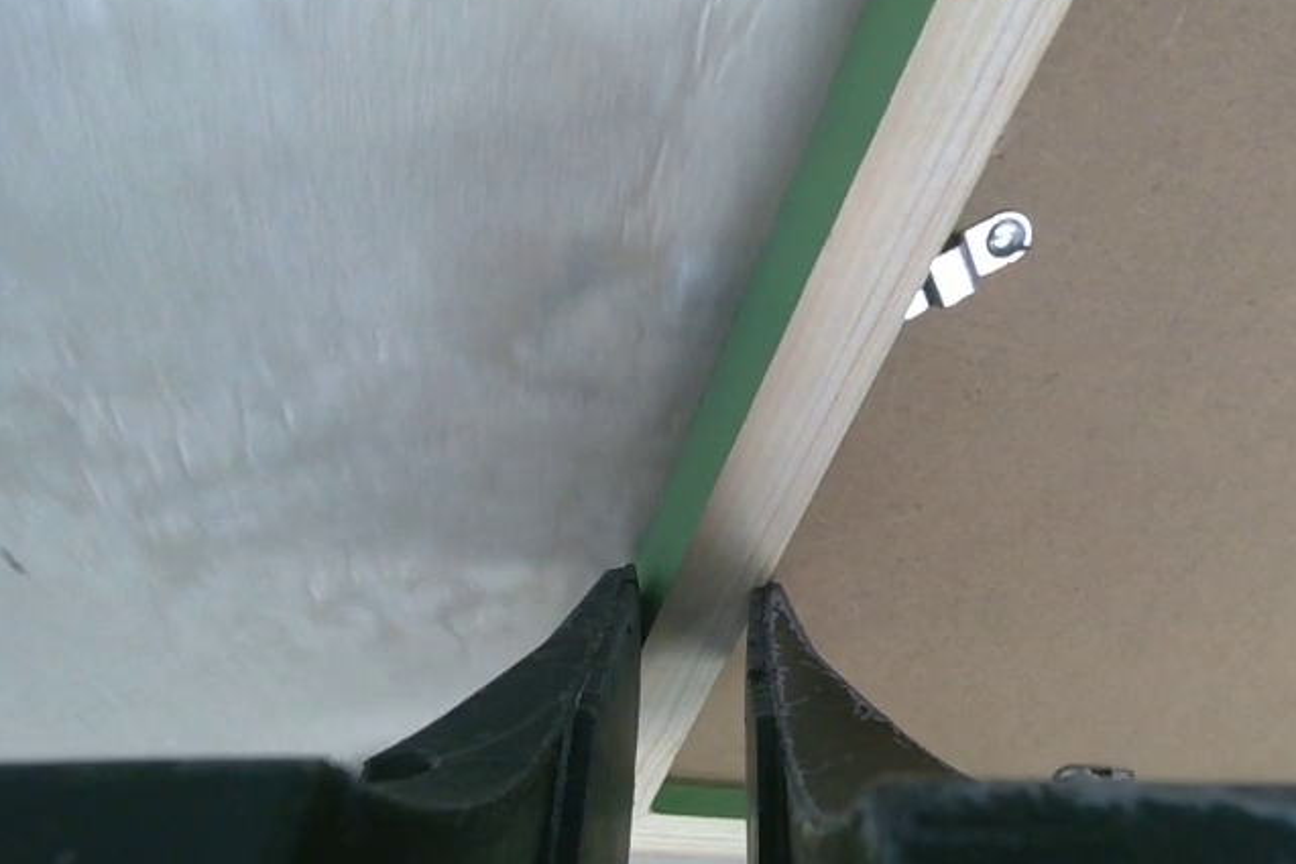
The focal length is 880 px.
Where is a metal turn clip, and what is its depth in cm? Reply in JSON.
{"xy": [991, 247], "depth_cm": 12.3}
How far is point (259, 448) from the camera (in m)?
0.129
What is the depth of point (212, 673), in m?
0.153
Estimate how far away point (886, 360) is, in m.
0.132
